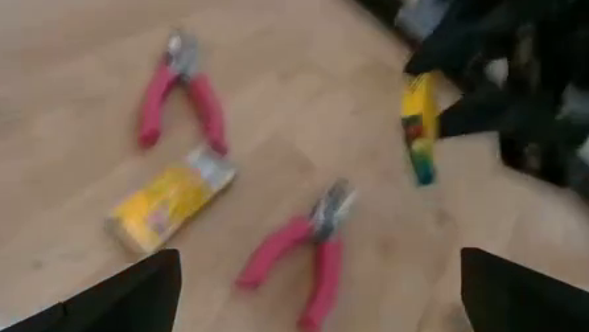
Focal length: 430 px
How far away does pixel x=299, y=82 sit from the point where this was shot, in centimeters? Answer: Depth: 42.3 cm.
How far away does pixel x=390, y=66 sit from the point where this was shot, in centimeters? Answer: Depth: 51.6 cm.
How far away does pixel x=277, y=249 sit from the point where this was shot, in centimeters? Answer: Depth: 28.4 cm.
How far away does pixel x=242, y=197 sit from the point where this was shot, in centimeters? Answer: Depth: 31.5 cm.
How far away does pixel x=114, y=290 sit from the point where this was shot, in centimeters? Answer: Depth: 7.8 cm.
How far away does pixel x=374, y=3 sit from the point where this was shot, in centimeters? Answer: Depth: 56.8 cm.
